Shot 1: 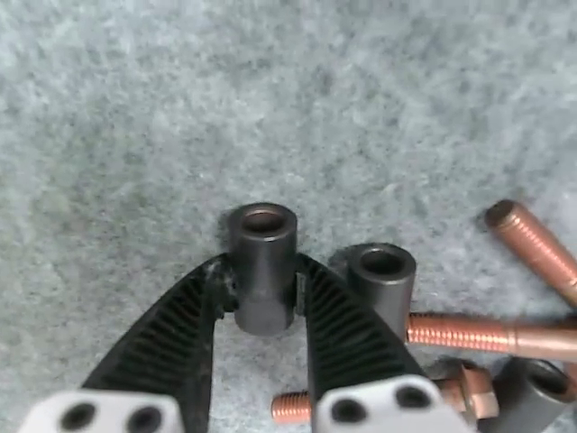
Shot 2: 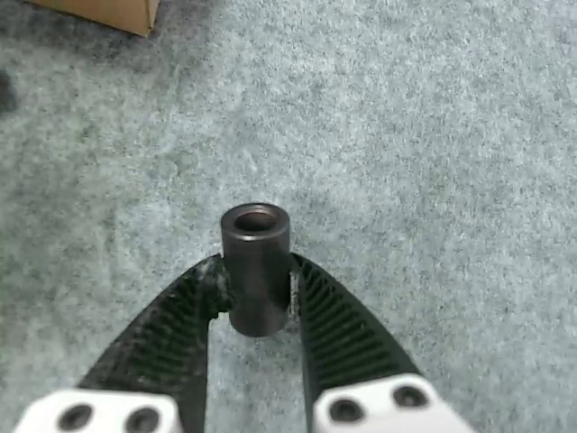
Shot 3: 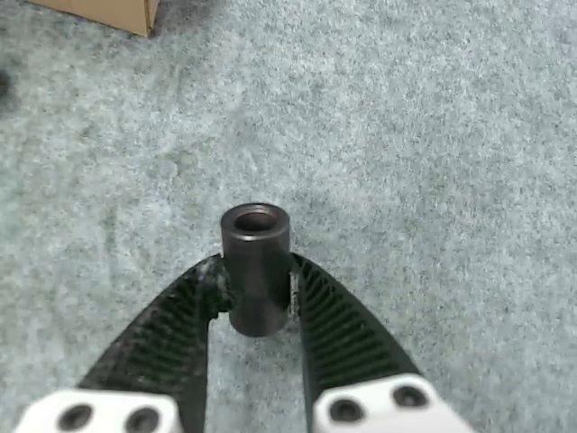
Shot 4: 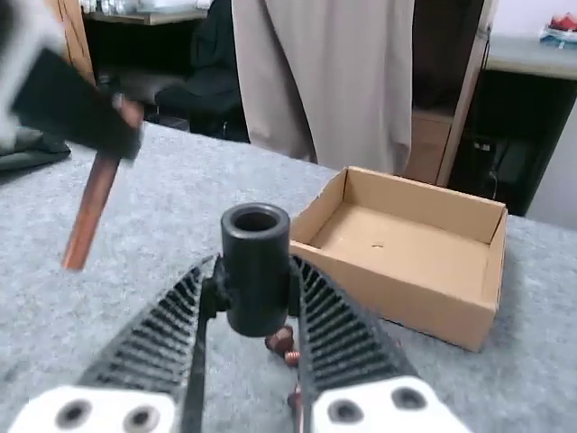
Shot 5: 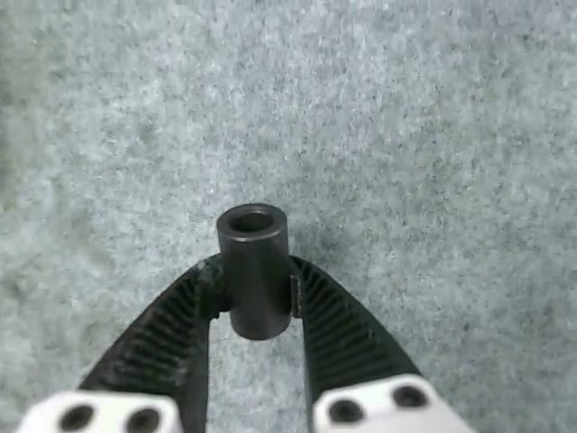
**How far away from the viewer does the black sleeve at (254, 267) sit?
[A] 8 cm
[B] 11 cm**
B

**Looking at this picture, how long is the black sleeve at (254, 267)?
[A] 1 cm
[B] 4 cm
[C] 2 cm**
B

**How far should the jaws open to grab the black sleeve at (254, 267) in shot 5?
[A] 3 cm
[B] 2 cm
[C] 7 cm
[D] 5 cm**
B

